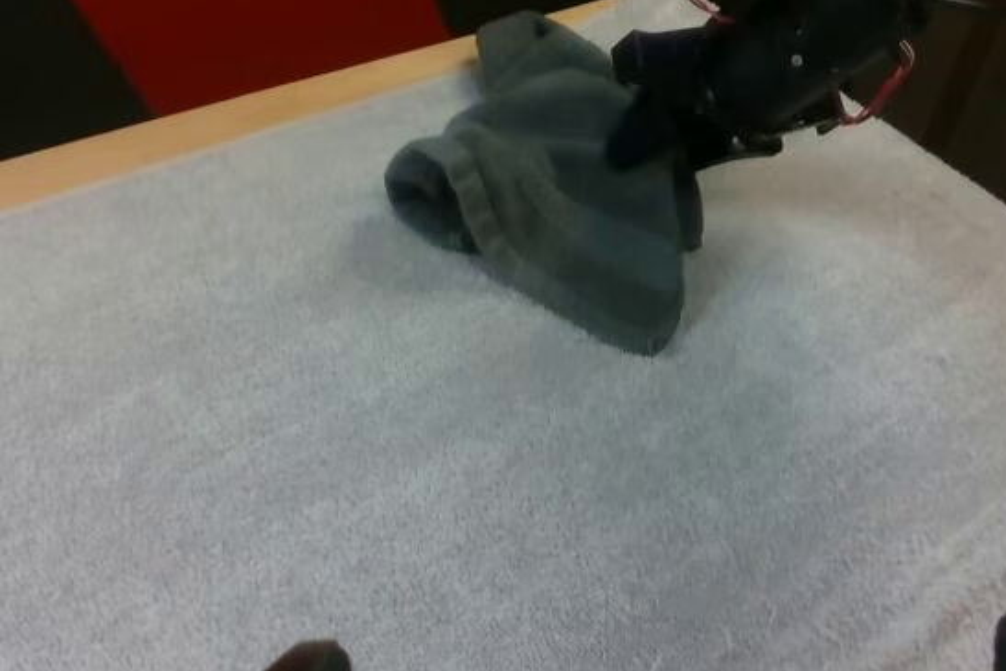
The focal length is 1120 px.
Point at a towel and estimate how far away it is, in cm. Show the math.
Position in the image: (550, 219)
Edges: (458, 112), (696, 247)
Span in the image = sqrt((696 - 458)**2 + (247 - 112)**2) = 274 px
Real span ~ 14.8 cm
Distance = focal length * real span / span in the image = 1120 * 14.8 / 274 = 60.5 cm
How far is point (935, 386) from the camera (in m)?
0.58
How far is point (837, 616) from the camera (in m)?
0.47
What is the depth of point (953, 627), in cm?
48.2
